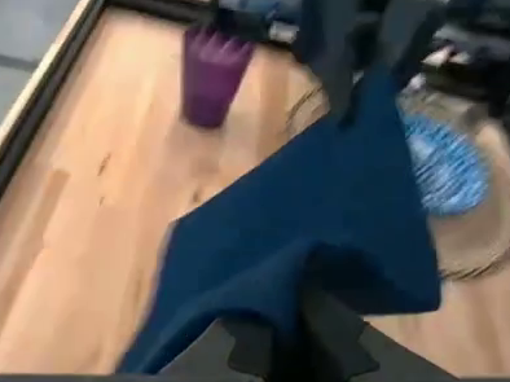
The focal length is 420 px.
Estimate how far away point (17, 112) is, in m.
0.522
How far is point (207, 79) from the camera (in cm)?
53.0
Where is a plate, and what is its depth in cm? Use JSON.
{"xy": [451, 168], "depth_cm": 62.9}
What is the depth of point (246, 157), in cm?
57.6
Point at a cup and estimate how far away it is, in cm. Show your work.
Pixel: (218, 52)
Opposite edges: (182, 70), (237, 89)
Span in the image = sqrt((237 - 182)**2 + (89 - 70)**2) = 58 px
True span ~ 7.5 cm
Depth = focal length * true span / span in the image = 420 * 7.5 / 58 = 54.3 cm
